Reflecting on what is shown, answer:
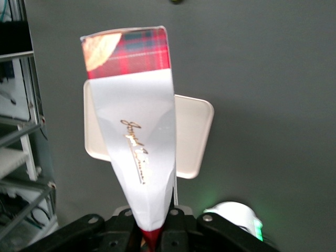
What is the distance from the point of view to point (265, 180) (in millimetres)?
603

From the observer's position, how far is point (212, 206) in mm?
671

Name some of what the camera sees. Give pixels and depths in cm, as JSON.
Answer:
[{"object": "red cookie box", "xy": [134, 131], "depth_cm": 9.7}, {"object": "tray", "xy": [191, 134], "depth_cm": 58.3}]

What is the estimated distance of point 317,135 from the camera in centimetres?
53.2

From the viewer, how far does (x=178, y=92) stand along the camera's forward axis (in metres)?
0.558

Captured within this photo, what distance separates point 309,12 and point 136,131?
532 millimetres

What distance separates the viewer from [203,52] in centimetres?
50.5

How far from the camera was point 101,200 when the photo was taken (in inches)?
30.44

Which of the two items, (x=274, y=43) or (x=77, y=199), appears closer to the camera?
(x=274, y=43)

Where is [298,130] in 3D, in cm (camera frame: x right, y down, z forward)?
(34.1, 0.5, 53.6)

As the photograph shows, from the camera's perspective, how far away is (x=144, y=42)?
91mm

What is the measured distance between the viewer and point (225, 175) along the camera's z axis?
618mm

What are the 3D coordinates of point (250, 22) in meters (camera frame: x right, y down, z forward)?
(0.187, -0.244, 0.465)

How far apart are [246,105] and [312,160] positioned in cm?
24.3

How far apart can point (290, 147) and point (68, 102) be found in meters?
0.667

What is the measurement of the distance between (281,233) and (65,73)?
2.761ft

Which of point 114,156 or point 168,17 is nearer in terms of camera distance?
point 114,156

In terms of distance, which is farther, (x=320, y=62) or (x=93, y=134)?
(x=93, y=134)
